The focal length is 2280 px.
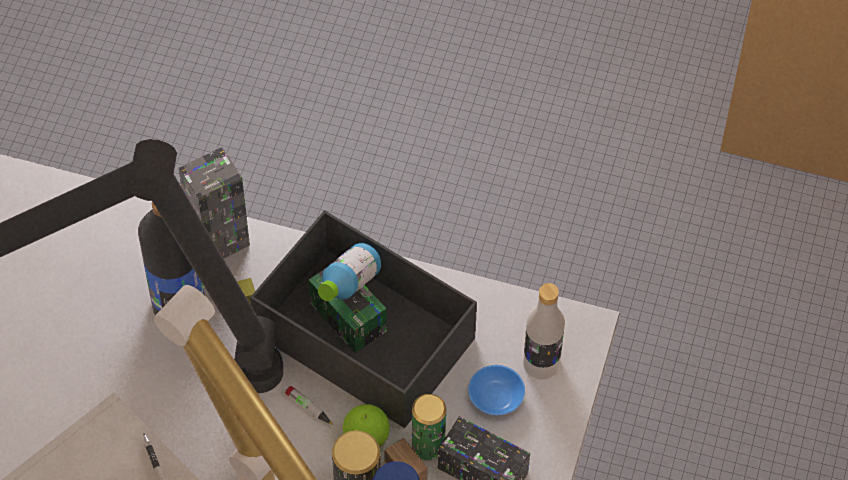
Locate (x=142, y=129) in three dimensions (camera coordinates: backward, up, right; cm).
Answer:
(-481.6, 23.3, -59.5)

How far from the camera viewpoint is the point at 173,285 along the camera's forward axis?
3608 mm

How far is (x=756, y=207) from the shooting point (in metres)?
4.723

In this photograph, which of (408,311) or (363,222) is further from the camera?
(363,222)

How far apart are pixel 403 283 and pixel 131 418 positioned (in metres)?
0.567

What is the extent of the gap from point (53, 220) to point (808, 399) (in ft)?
6.023

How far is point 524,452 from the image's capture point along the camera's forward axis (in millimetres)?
3529

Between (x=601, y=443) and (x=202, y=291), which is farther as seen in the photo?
(x=601, y=443)

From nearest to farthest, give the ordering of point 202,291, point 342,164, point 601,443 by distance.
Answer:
point 202,291
point 601,443
point 342,164

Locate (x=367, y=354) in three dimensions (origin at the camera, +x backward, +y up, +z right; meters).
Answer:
(-3.696, -0.186, -0.092)

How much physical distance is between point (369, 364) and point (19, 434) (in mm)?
568

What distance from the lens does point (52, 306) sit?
3743 mm

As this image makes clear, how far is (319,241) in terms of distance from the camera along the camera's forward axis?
3745 millimetres

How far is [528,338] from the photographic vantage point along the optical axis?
359.3 centimetres

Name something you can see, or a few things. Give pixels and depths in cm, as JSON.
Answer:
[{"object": "can", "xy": [428, 426], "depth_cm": 349.4}, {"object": "box", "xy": [351, 314], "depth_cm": 364.7}]

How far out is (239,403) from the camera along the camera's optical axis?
3205mm

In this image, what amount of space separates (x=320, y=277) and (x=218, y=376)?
1.667 ft

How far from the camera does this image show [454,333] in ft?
11.792
